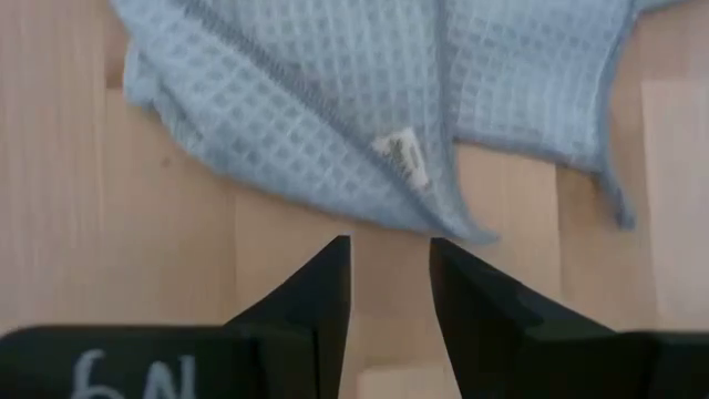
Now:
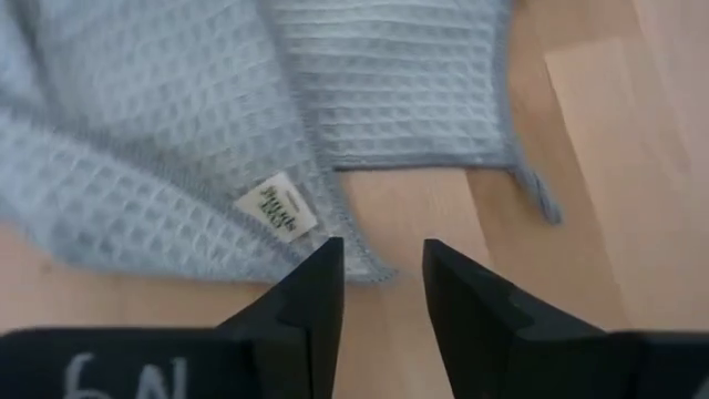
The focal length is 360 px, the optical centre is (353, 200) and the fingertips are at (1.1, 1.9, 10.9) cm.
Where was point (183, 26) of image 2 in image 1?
out of view
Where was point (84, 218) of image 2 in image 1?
[242, 126]
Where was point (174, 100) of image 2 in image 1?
[329, 34]
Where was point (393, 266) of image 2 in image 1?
[492, 233]
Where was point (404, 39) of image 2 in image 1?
[537, 37]
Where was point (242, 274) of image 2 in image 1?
[367, 210]
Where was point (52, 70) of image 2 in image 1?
out of view
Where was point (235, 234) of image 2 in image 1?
[369, 173]
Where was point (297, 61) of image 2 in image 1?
[446, 31]
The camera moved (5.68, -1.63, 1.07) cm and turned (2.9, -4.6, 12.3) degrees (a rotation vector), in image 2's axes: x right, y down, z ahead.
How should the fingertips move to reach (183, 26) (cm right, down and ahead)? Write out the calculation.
Match in image 1: out of view, so can't triangulate
Depth ≈ 13.4 cm
Right of the camera = (x - centre x) × depth / focal length = (183 - 353) × 13.4 / 360 = -6.3 cm
Down from the camera = (y - centre y) × depth / focal length = (26 - 200) × 13.4 / 360 = -6.5 cm
Offset = (right, down, depth) - fingertips = (-6.3, -6.5, 13.4) - (1.1, 1.9, 10.9) = (-7.4, -8.4, 2.5) cm
Between the fingers? no
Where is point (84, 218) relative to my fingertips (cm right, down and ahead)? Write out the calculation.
Match in image 1: (242, 126)
Lens distortion: small
Without the rotation = (242, 126) rotated by (-2.9, 4.6, -12.3) degrees = (263, 168)
Parallax in x = 263 - 84 = 179 px
Pixels from centre = 263 - 353 = -90 px
Depth = (focal length × move right - pixels from centre × move ahead) / parallax = (360 × 5.68 - (-90) × 1.07) / 179 = (2044.8 - (-96.3)) / 179 = 2141.1 / 179 = 12.0 cm
Right of the camera = (x - centre x) × depth / focal length = (84 - 353) × 12.0 / 360 = -9.0 cm
Down from the camera = (y - centre y) × depth / focal length = (218 - 200) × 12.0 / 360 = 0.6 cm
Offset = (right, down, depth) - fingertips = (-9.0, 0.6, 12.0) - (1.1, 1.9, 10.9) = (-10.1, -1.3, 1.1) cm
Between the fingers? no
